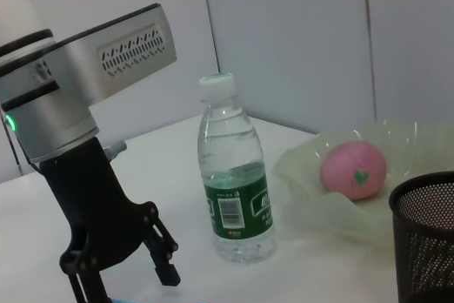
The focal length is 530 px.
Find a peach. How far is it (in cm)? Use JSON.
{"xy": [352, 170], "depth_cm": 54.9}
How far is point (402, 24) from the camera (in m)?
0.589
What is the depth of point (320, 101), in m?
0.768
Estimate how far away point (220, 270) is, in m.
0.503
